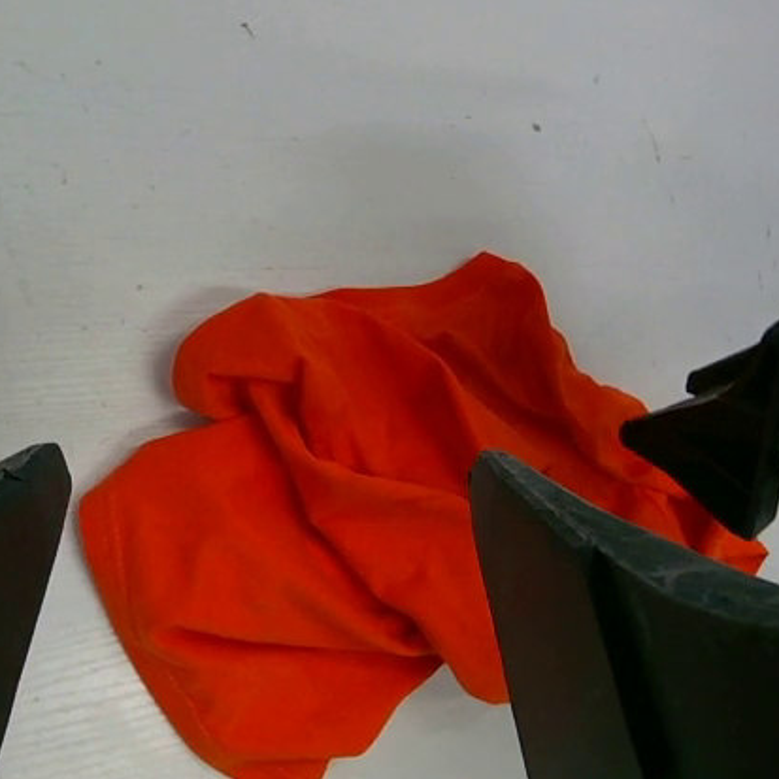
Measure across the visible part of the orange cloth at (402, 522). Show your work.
Real size ≈ 22.4 cm
Edge pixels: (284, 298), (497, 700)
Size in pixels = √((497 − 284)² + (700 − 298)²) = 455 px
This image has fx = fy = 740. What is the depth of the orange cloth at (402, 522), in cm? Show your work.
Depth = focal length × real size ÷ size in pixels = 740 × 22.4 ÷ 455 = 36.4 cm
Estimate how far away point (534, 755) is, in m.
0.110
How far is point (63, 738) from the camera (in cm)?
32.8
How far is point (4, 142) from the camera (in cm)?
35.1
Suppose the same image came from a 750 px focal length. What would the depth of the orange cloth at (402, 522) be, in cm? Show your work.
Depth = focal length × real size ÷ size in pixels = 750 × 22.4 ÷ 455 = 36.9 cm
